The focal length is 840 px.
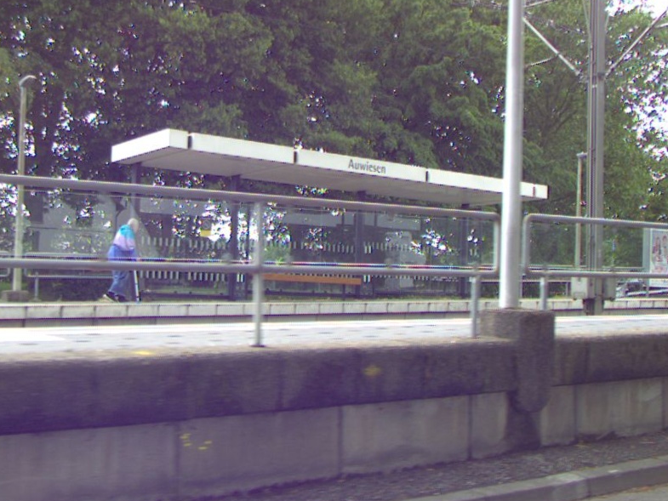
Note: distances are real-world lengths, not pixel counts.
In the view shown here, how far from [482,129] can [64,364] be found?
31.8 meters

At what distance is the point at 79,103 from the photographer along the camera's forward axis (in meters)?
25.9

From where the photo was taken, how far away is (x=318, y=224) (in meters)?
36.4

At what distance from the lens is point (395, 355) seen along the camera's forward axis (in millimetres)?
5575

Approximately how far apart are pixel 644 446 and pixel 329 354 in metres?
3.06

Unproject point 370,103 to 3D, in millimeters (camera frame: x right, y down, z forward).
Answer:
(1325, -5647, 34425)

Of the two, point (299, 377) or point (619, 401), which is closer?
point (299, 377)

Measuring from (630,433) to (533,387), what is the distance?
1235 mm

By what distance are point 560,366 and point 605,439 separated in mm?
784

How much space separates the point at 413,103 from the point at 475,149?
3.18 m

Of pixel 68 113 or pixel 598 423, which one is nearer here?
pixel 598 423

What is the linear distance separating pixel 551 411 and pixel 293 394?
2.57 metres

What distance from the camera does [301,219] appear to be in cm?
3645

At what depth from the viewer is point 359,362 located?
17.6ft

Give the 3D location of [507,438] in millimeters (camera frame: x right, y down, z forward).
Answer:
(1252, 1340, 6469)

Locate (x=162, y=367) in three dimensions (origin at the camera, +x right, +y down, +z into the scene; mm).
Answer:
(-929, 612, 4456)

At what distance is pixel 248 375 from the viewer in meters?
4.77

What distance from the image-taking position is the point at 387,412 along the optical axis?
5.63 metres

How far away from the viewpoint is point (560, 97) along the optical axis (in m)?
44.5

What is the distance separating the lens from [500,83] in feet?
21.9

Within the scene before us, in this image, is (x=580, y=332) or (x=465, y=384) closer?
(x=465, y=384)

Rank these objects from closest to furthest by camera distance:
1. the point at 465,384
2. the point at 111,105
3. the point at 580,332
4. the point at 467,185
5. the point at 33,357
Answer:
the point at 33,357 < the point at 465,384 < the point at 580,332 < the point at 467,185 < the point at 111,105

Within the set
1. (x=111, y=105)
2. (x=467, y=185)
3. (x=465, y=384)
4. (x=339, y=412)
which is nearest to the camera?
(x=339, y=412)
